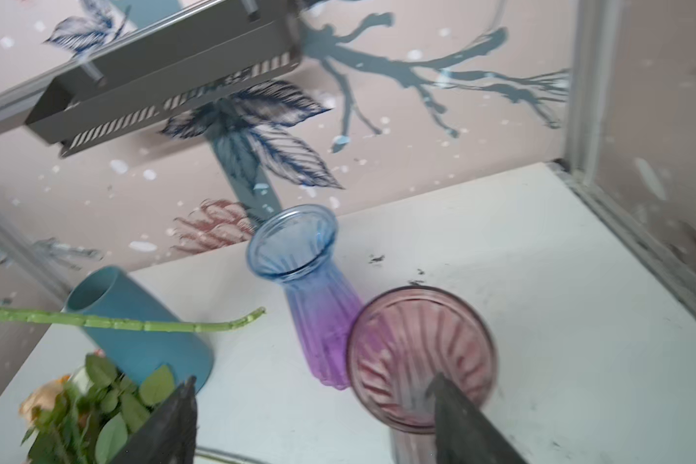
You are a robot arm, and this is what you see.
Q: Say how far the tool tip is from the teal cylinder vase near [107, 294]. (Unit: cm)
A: 39.1cm
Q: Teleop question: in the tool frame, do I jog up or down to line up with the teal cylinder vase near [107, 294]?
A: down
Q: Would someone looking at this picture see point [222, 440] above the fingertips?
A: no
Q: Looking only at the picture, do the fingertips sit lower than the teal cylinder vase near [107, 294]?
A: yes
